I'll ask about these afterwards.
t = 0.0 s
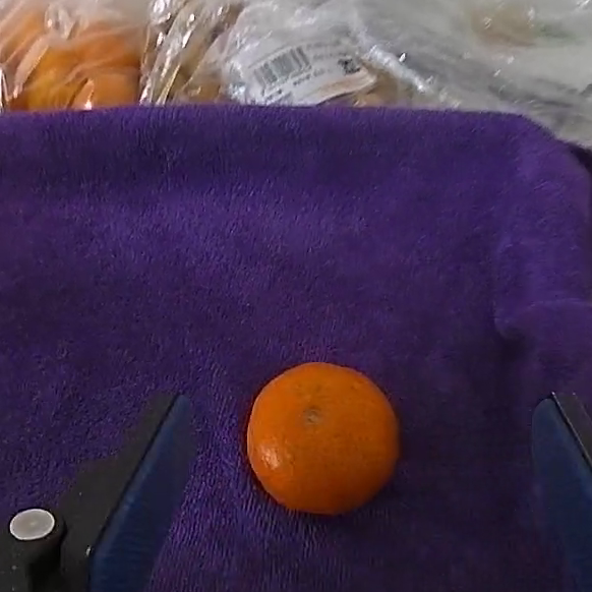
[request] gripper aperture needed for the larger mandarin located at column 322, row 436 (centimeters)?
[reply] 3.9 centimetres
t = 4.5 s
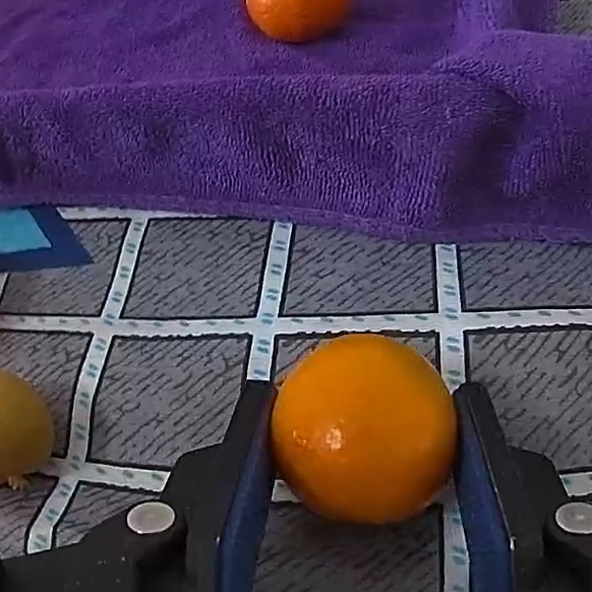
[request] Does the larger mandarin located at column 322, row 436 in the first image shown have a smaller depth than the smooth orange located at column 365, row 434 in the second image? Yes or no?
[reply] No
